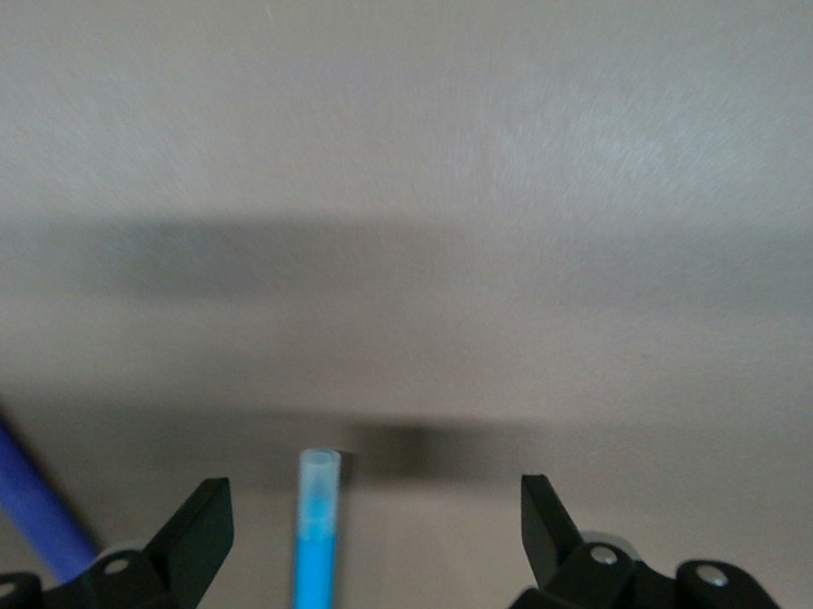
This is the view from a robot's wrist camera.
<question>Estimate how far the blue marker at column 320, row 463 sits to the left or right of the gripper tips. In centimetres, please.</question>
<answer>Estimate: 2.4 cm left.</answer>
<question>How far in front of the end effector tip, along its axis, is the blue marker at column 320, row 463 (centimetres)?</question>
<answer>Still 3.2 cm.</answer>
